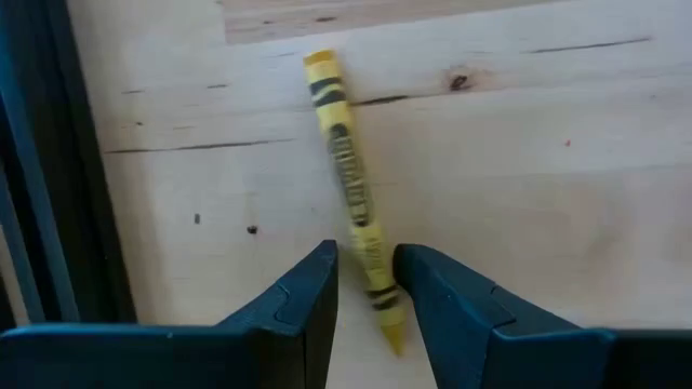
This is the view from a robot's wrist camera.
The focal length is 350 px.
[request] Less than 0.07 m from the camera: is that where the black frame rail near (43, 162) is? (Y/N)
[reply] N
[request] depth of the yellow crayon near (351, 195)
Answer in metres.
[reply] Relative to the camera, the yellow crayon near (351, 195) sits at a depth of 0.091 m.
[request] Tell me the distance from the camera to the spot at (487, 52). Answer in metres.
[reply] The distance from the camera to the spot at (487, 52) is 0.082 m.
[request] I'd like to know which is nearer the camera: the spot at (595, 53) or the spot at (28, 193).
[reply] For the spot at (595, 53) versus the spot at (28, 193), closer to the camera is the spot at (595, 53).
